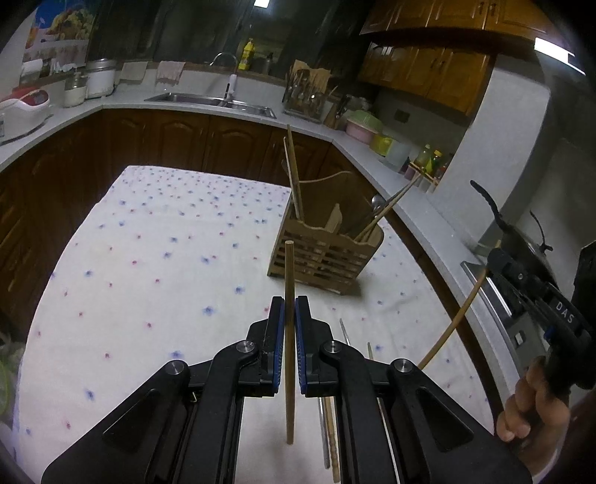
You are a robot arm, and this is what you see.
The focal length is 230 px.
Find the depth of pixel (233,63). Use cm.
122.6
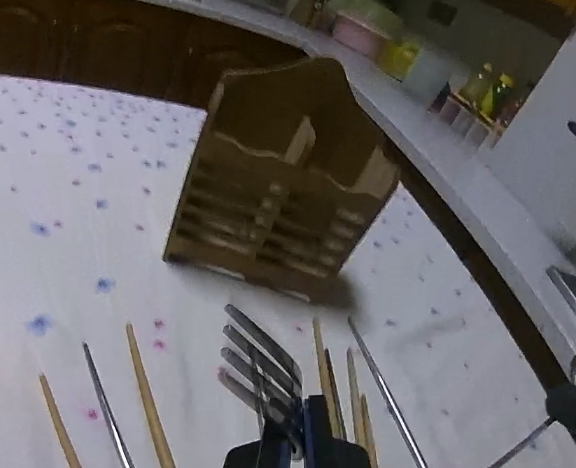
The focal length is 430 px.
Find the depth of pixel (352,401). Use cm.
30.4
